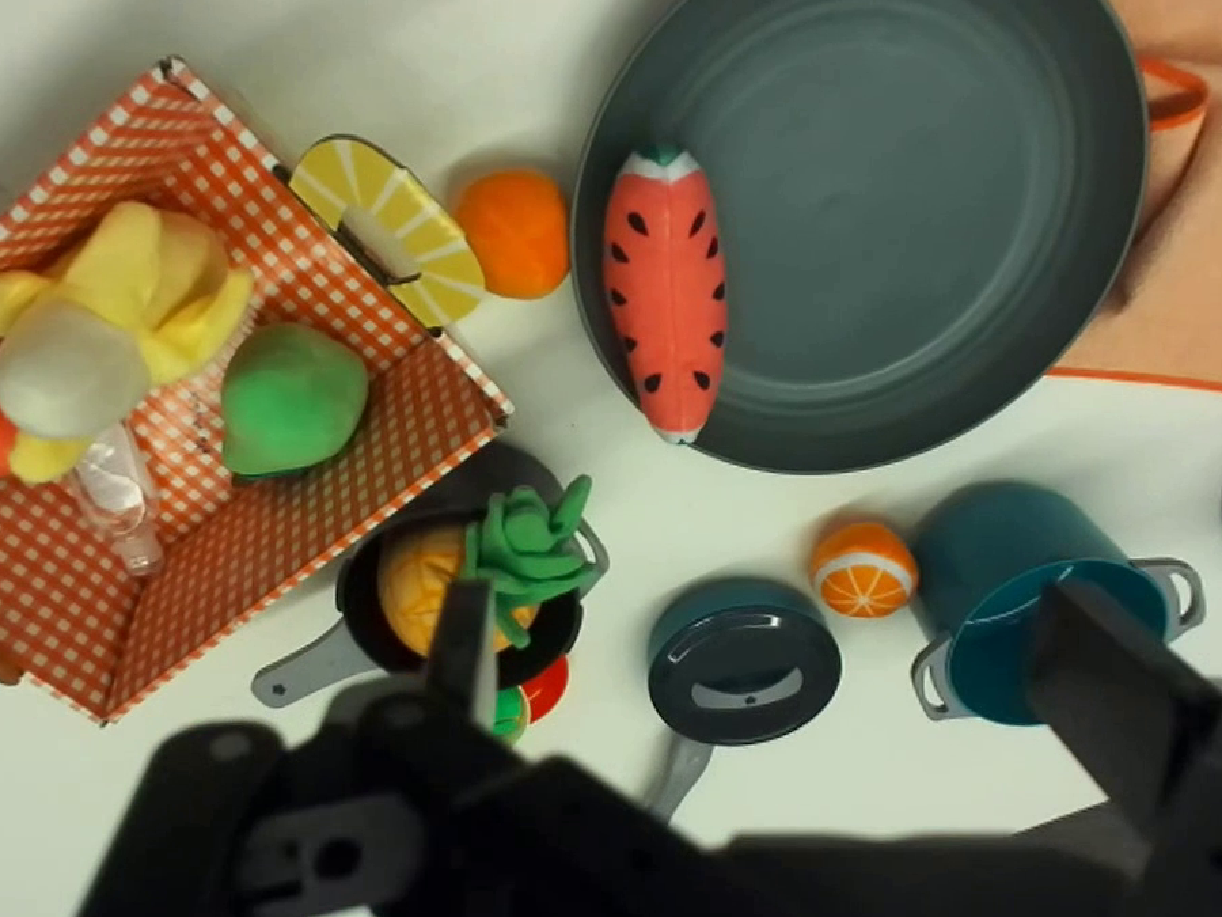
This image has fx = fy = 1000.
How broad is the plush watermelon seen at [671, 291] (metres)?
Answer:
~0.051 m.
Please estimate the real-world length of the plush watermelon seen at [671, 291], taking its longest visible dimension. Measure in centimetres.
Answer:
~12.6 cm.
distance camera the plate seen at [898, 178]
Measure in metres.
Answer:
~0.457 m.
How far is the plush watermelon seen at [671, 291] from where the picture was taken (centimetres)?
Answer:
~42.7 cm.
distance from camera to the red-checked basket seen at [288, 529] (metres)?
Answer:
~0.467 m.
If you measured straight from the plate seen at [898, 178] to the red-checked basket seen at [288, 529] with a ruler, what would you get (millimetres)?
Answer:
~325 mm.
